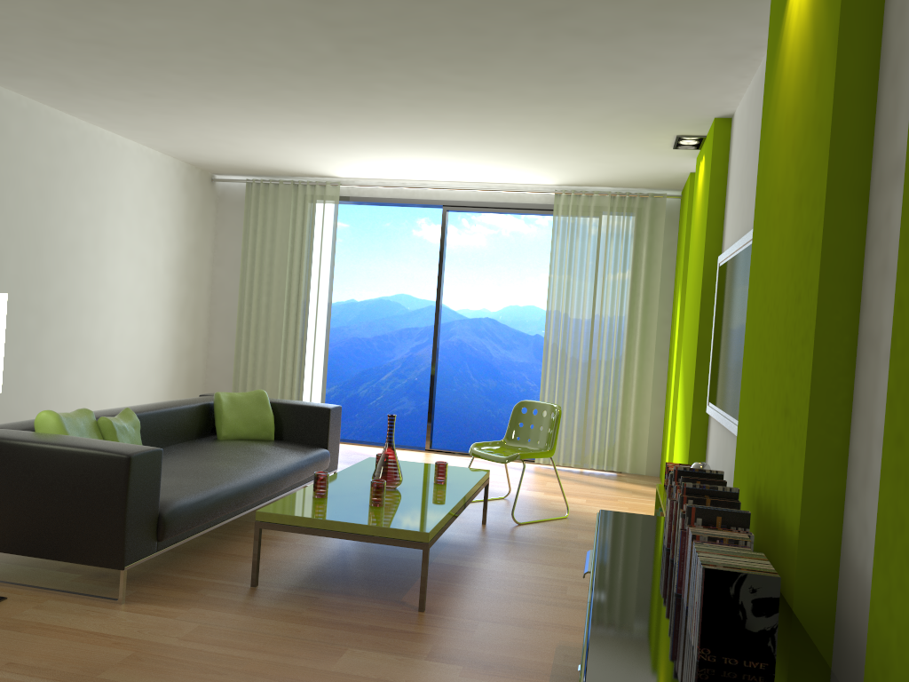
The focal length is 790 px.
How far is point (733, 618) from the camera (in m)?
1.607
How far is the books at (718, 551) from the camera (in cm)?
187.1
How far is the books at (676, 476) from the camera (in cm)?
453.8
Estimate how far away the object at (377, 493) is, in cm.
384.4
